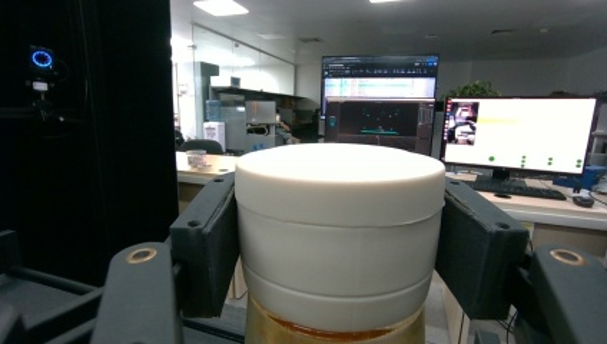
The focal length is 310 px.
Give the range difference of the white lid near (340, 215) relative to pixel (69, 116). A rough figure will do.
-3 feet
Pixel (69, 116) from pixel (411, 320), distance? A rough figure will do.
4 feet
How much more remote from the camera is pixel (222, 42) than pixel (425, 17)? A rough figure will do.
2 feet
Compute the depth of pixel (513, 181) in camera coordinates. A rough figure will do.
5 feet
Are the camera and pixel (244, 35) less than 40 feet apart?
yes
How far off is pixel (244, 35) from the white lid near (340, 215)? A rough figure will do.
18 feet
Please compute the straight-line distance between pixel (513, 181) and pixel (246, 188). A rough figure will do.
6 feet
